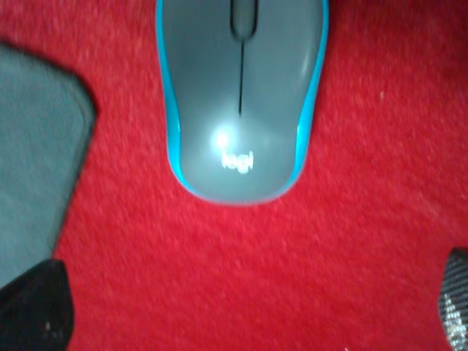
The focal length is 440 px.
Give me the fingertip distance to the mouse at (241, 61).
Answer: 67 millimeters
